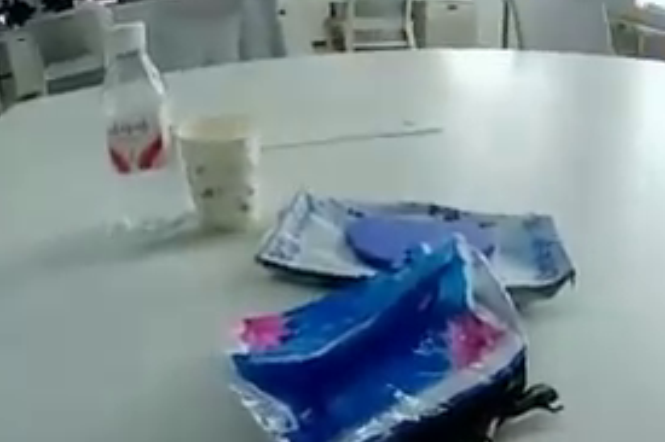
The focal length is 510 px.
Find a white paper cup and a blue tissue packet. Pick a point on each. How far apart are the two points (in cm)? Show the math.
White paper cup: pixel (218, 146), depth: about 37.2 cm
Blue tissue packet: pixel (412, 351), depth: about 24.4 cm
Difference across the image: about 17.8 cm
Depth difference = 37.2 - 24.4 = 12.8 cm
Straight-line distance = sqrt(difference across the image^2 + depth difference^2) = sqrt(17.8^2 + 12.8^2) = 21.9 cm
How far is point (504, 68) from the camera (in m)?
0.968
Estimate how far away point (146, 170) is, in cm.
37.5
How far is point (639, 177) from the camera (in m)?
0.488
